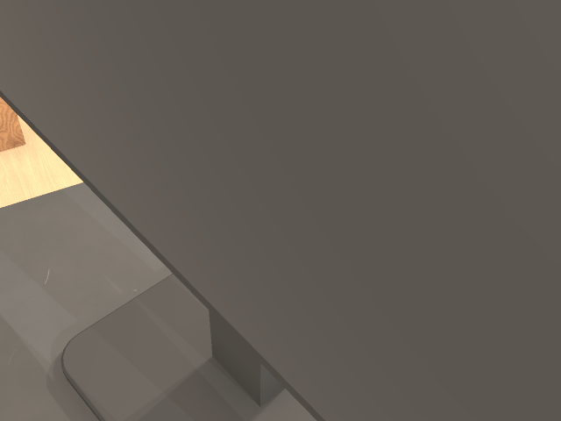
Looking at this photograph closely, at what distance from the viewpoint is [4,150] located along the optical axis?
1713mm

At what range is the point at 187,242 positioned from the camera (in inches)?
19.67

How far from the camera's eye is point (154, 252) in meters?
0.559

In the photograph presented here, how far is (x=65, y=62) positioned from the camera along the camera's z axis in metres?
0.509

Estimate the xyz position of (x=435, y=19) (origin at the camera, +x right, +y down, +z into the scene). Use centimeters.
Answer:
(4.6, -5.7, 24.5)

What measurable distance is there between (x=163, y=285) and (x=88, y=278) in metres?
0.065

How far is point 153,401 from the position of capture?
1.903 ft

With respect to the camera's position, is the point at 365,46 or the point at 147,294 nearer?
the point at 365,46

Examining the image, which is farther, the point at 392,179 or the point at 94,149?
the point at 94,149

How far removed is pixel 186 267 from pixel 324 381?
13.0 centimetres

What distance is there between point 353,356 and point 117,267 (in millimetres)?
321

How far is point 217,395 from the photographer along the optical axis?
58.4cm

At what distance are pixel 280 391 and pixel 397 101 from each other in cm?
35.3

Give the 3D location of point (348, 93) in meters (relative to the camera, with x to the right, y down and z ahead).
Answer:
(0.025, -0.042, 0.297)

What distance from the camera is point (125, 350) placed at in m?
0.607

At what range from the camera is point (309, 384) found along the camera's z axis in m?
0.461

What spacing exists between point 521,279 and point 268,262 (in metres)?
0.172

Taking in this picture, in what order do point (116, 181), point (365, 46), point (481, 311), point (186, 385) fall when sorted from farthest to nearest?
point (186, 385), point (116, 181), point (481, 311), point (365, 46)

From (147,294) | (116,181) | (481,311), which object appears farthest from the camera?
(147,294)

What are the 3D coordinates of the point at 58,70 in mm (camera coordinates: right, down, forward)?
(-143, -90, 526)

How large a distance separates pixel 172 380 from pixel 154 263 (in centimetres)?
11.7

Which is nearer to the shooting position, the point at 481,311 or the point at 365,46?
the point at 365,46

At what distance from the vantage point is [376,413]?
412mm
